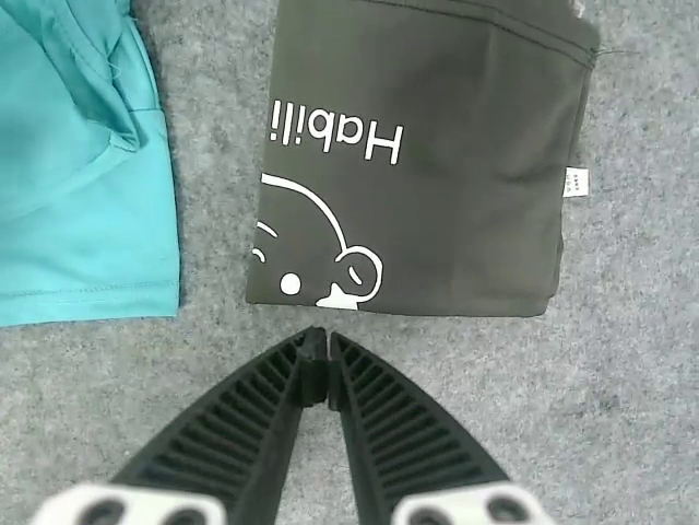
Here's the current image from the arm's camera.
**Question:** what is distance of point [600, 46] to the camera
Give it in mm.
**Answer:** The camera is 269 millimeters from point [600, 46].

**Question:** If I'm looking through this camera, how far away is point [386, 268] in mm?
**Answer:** Its depth is about 257 millimeters.

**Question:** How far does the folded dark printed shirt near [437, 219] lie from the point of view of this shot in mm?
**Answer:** 252 millimeters, roughly.

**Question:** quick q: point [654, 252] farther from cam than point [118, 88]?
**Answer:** Yes.

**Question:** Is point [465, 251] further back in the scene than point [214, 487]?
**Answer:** Yes.

